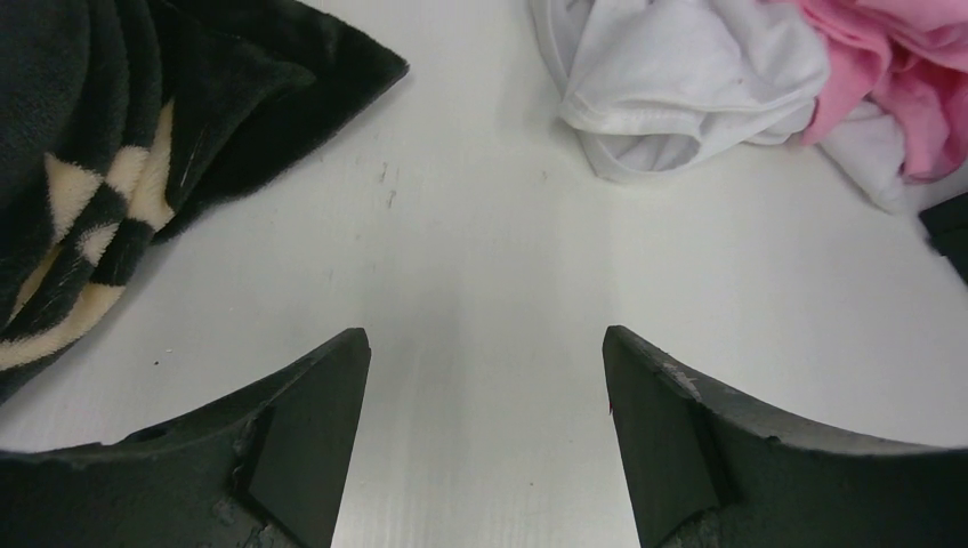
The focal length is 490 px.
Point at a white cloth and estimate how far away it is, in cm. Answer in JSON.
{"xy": [691, 77], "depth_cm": 25.0}
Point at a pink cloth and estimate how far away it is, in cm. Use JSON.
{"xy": [895, 39], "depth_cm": 31.2}
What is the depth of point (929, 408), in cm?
30.0
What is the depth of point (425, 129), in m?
0.283
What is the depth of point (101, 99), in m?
0.202
